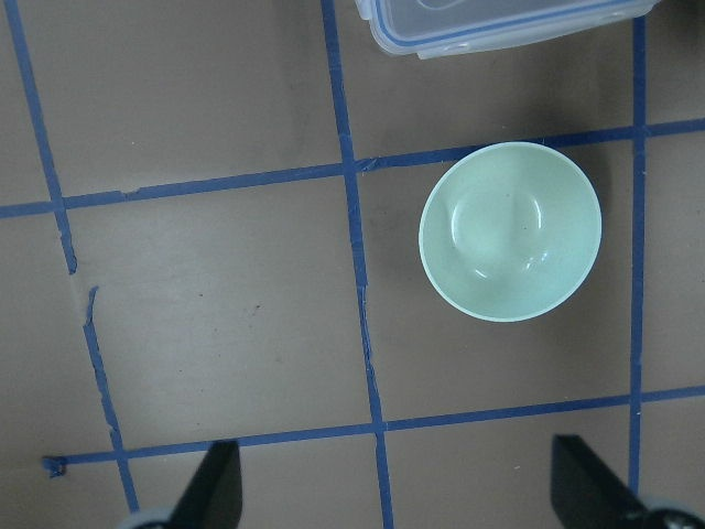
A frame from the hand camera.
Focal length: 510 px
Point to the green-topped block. Not visible.
Checking: how far is the surface at (500, 323) from the green bowl located at (509, 230), in metres? Leave out the unit. 0.085
